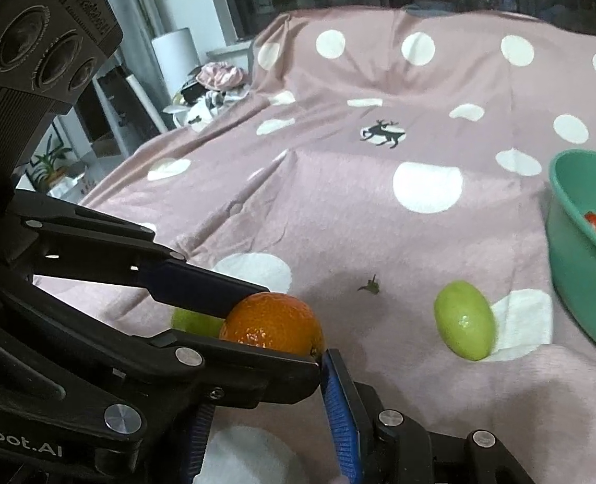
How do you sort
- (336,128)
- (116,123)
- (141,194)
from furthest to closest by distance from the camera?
1. (116,123)
2. (336,128)
3. (141,194)

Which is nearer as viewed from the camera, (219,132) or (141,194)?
(141,194)

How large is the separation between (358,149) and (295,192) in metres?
0.128

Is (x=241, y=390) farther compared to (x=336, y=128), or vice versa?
(x=336, y=128)

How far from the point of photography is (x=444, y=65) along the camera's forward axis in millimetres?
503

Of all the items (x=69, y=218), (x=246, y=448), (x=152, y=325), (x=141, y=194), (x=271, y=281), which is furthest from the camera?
(x=141, y=194)

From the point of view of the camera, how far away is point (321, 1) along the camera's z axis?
1060 millimetres

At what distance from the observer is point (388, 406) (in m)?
0.153

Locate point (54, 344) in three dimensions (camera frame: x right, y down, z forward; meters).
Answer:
(-0.055, 0.022, 0.055)

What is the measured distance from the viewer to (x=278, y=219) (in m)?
0.310

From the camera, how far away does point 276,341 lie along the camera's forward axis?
0.107 metres

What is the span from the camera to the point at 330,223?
0.966 ft

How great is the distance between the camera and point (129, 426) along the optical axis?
4.3cm

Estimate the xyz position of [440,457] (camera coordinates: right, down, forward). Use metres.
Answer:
(0.037, 0.052, 0.061)

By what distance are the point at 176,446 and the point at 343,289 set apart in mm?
182

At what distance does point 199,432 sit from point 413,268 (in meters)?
0.199

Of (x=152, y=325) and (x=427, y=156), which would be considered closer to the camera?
(x=152, y=325)

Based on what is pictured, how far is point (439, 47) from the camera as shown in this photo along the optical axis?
0.495 m

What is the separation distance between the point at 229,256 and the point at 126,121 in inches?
52.72

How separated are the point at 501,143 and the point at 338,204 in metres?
0.289

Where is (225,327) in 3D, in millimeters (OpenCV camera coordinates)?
(-28, 33, 117)

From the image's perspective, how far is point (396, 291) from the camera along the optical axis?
0.720 ft

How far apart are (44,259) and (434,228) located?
0.271 m
